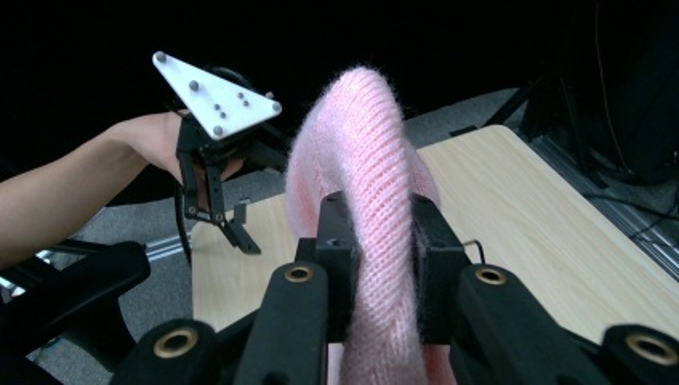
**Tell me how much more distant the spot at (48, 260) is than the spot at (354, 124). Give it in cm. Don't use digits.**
one hundred thirty-three centimetres

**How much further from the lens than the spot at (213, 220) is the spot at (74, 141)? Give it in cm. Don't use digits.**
seventy-seven centimetres

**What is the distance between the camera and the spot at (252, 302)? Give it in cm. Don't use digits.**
forty-eight centimetres

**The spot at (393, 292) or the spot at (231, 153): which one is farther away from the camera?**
the spot at (231, 153)

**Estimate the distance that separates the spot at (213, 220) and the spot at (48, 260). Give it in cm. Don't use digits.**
one hundred fifty-nine centimetres

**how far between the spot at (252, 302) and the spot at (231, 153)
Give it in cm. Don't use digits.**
twenty-five centimetres

